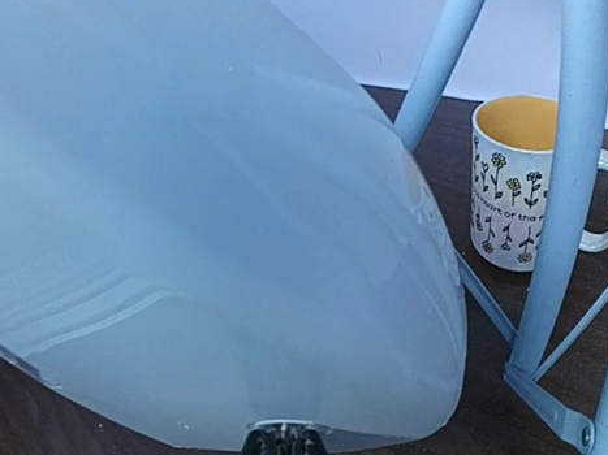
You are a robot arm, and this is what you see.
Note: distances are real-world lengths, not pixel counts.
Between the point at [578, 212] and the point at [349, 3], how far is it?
56.9 cm
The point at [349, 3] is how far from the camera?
61.0 cm
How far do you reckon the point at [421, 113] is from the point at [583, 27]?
7.6 cm
